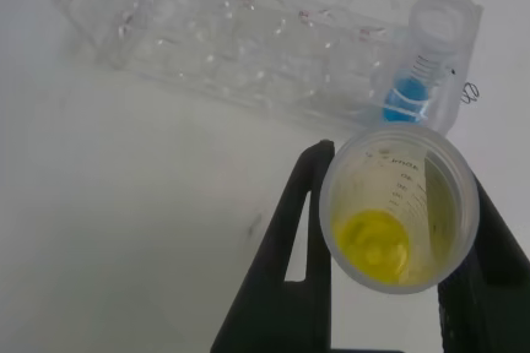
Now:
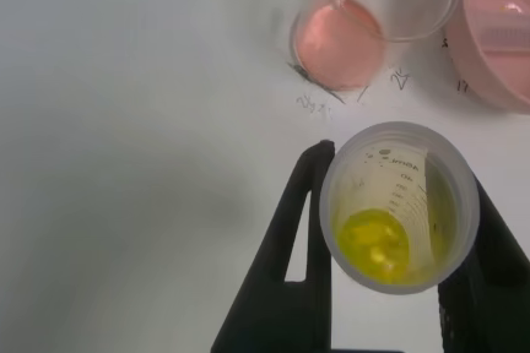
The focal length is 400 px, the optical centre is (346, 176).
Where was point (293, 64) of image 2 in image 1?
out of view
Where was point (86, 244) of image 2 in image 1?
out of view
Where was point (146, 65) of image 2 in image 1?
out of view
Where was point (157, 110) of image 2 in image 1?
out of view
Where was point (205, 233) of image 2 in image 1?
out of view
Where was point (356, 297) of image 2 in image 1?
out of view
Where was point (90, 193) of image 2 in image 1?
out of view
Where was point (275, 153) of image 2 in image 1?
out of view
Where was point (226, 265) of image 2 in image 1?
out of view
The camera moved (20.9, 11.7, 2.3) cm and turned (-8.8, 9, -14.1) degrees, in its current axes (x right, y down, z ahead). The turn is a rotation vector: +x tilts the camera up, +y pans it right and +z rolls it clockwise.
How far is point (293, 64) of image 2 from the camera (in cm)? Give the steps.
Match in image 1: out of view, so can't triangulate
Depth ≈ 29.8 cm
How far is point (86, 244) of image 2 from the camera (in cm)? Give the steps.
Match in image 1: out of view, so can't triangulate
Depth ≈ 25.3 cm
